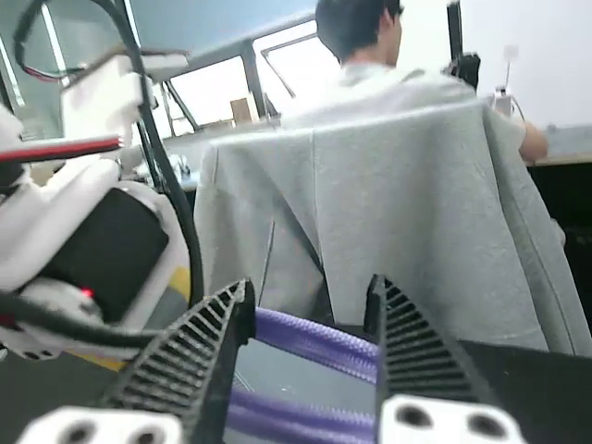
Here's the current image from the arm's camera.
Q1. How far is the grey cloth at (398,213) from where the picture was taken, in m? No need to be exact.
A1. It's 0.56 m away.

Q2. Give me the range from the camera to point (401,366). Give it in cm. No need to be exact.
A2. Maybe 9 cm.

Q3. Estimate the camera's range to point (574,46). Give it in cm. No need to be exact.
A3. Depth: 143 cm.

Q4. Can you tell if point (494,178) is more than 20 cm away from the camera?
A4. Yes.

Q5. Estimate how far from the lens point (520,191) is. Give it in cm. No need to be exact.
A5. 54 cm, roughly.

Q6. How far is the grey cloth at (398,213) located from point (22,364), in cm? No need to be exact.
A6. ~53 cm

